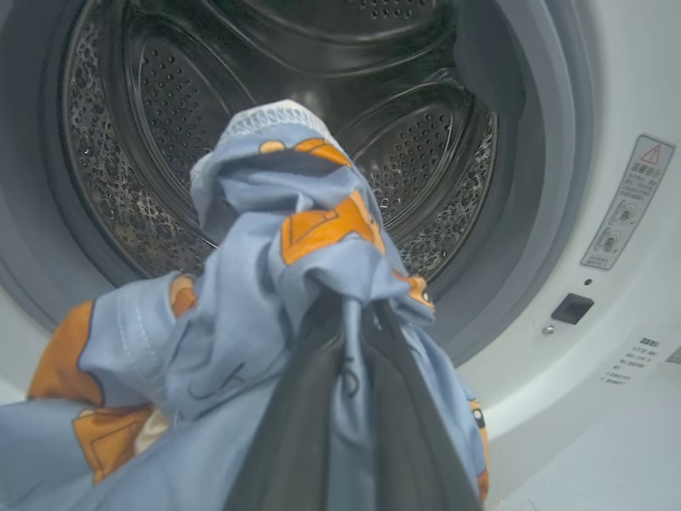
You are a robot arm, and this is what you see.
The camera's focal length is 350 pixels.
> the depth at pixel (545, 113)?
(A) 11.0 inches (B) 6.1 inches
B
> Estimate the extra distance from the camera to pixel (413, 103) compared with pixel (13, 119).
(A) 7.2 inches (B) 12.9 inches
B
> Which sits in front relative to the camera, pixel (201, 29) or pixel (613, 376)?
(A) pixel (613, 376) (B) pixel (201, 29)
A
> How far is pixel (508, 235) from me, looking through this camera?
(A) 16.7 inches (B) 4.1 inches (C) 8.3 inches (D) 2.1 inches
C
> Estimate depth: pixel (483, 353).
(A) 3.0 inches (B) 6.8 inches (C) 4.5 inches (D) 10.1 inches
D
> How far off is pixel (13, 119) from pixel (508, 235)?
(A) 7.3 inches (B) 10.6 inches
B
